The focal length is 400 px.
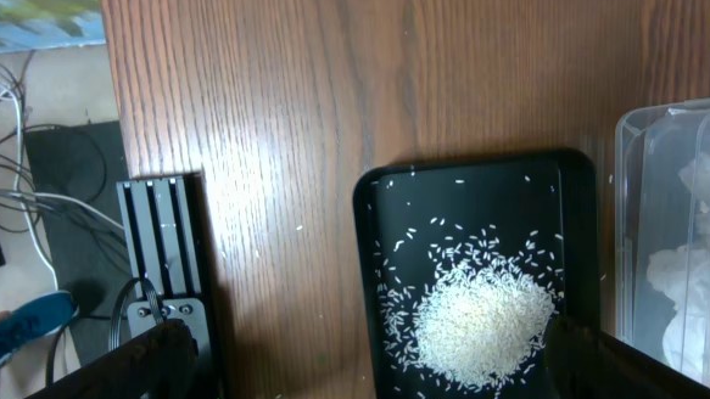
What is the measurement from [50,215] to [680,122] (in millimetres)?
1560

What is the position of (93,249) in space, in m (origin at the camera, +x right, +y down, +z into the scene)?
(-0.833, 0.161, 1.272)

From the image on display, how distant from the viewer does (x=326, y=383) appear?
37.5 centimetres

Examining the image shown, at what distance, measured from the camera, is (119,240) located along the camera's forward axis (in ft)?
4.132

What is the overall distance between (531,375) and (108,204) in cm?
129.3

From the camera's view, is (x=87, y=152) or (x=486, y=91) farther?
(x=87, y=152)

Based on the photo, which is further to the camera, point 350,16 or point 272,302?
point 272,302

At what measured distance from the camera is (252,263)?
36.1 cm

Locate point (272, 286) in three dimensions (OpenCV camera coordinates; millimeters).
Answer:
(-75, 79, 363)

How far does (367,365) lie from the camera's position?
370 millimetres

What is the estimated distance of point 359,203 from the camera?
1.087 ft

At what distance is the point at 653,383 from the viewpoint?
0.204 ft

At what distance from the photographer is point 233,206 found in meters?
0.354

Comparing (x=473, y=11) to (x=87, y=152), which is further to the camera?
(x=87, y=152)

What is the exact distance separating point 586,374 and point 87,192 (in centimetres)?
146.6

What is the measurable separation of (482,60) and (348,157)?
0.450ft

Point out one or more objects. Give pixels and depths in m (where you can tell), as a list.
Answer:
- clear tub (693,162)
- black tray (375,198): 0.341 m
- black bracket (162,259): 0.346 m

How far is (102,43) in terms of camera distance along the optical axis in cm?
118.4
